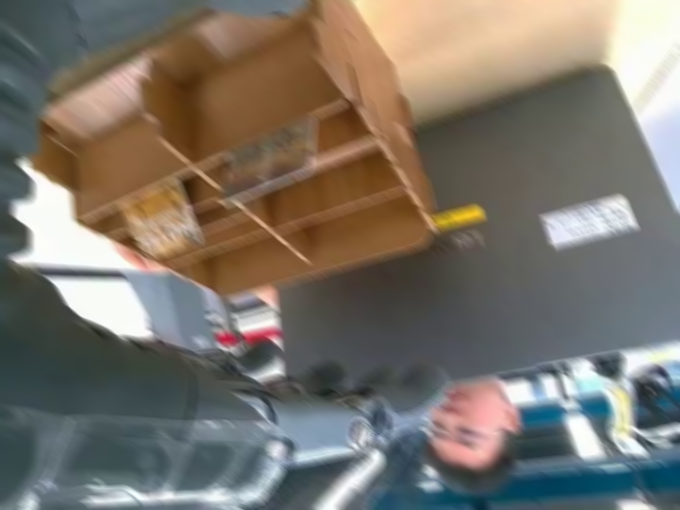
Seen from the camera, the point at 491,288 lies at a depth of 398 mm.
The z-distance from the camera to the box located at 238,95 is 259 mm.
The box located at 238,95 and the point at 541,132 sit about 295 mm from each other.
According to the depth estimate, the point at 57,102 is 278 mm from the camera.
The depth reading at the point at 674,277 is 351 mm.
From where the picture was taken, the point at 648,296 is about 353 mm away.
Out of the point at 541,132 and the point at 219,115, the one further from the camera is the point at 541,132.
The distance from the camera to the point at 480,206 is 424 mm.
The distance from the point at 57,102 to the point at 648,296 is 437 mm.
